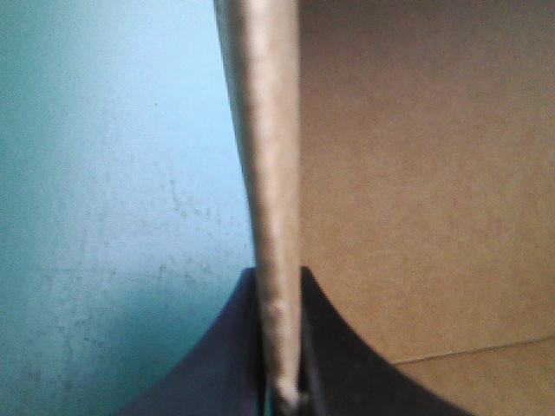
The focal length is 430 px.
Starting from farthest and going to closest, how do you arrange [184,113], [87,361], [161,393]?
1. [184,113]
2. [87,361]
3. [161,393]

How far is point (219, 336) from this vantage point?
0.082m

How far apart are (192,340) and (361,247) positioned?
0.548 ft

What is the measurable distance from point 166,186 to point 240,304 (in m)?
0.259

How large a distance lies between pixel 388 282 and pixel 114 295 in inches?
7.52

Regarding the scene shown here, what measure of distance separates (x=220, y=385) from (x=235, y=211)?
29.0 cm

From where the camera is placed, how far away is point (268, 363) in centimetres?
8.7

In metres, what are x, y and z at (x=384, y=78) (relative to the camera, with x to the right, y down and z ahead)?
(0.044, -0.043, 0.172)

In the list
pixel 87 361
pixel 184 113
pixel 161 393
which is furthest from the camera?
pixel 184 113

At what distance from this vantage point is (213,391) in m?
0.064

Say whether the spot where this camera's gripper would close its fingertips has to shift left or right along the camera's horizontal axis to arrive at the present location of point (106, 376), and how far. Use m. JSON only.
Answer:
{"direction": "left", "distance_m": 0.107}

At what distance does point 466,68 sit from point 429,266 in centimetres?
8.6

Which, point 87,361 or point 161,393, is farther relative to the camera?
point 87,361

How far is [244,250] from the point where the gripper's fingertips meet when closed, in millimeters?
225

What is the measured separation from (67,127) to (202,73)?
13.1cm

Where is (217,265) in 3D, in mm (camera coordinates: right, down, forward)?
(-43, 61, 329)

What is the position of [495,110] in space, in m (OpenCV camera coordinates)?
(0.091, -0.031, 0.178)

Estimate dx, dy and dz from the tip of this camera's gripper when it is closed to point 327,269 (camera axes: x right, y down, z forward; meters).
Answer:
(0.022, 0.005, 0.068)

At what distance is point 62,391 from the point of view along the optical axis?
0.853 ft

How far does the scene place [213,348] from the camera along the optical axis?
0.254 ft

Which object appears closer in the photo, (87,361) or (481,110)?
(481,110)

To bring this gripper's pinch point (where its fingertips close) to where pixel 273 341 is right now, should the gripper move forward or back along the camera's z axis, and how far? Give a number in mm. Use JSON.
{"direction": "back", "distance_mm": 34}

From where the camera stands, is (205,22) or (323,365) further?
(205,22)

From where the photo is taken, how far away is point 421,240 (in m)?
0.189

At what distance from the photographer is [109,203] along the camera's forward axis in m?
0.317

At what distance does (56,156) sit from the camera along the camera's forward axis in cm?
31.6

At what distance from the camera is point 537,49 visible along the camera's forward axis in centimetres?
17.4
